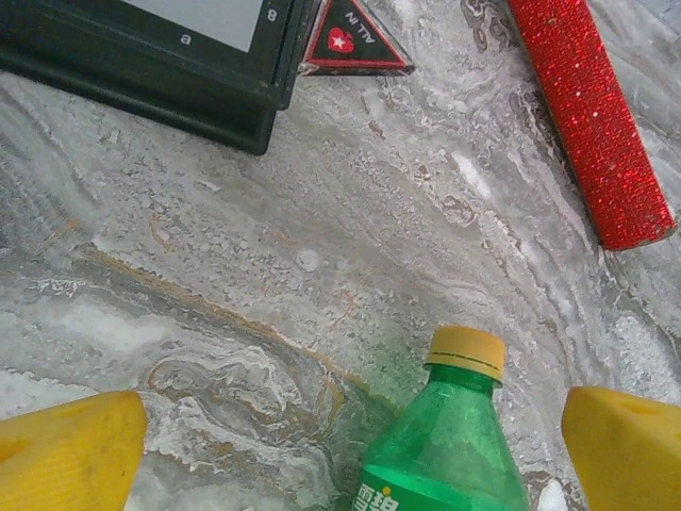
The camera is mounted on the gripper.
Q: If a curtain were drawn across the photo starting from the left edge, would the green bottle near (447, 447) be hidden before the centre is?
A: no
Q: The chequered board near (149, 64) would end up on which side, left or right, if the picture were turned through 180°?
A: right
